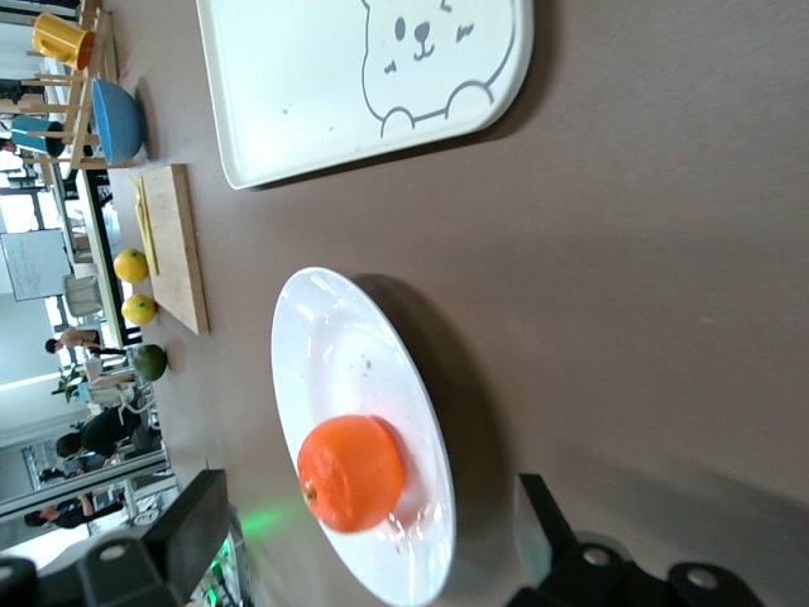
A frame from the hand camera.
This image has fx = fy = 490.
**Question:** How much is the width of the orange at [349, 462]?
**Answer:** 2.6 in.

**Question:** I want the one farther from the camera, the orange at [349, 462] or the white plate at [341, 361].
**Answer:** The white plate.

